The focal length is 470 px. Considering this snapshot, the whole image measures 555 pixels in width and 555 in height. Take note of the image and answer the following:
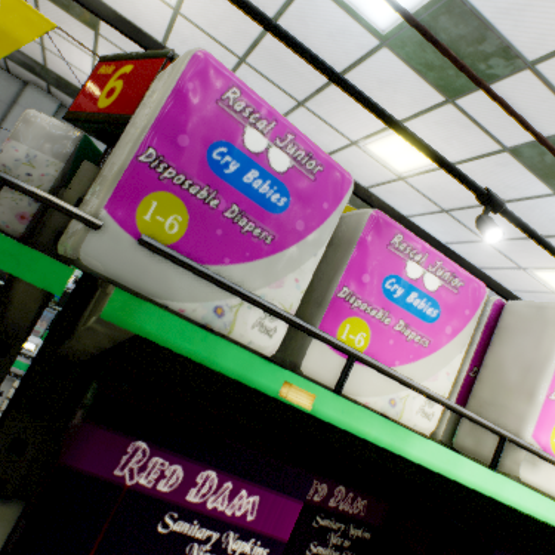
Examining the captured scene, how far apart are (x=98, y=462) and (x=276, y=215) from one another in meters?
0.59

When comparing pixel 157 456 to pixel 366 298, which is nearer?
pixel 157 456

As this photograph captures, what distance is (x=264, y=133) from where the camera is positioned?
100 centimetres

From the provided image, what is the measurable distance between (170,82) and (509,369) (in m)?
1.15

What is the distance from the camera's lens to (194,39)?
5702mm

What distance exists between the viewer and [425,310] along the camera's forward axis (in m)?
1.33

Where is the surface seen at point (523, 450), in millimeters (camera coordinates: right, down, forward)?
(616, 432, 1192)

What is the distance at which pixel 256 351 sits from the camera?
1063mm

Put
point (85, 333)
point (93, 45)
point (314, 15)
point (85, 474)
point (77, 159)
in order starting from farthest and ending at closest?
point (93, 45) → point (314, 15) → point (77, 159) → point (85, 333) → point (85, 474)

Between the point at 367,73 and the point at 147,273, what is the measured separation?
463 cm

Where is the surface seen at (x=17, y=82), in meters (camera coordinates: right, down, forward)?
(-5.61, -4.23, 10.16)

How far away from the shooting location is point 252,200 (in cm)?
100

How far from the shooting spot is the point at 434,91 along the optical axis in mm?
4642

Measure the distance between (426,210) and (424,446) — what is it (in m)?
6.69

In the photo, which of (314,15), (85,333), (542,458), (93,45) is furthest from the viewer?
(93,45)

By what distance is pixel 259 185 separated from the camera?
101 centimetres

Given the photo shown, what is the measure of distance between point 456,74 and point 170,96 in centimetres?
417

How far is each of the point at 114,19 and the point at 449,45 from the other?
3.12 meters

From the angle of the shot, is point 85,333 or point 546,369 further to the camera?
point 546,369

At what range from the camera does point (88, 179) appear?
1.24m

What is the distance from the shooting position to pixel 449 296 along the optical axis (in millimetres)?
1365

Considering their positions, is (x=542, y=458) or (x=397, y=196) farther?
(x=397, y=196)

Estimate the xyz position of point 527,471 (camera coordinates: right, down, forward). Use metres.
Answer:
(0.62, 0.48, 1.18)
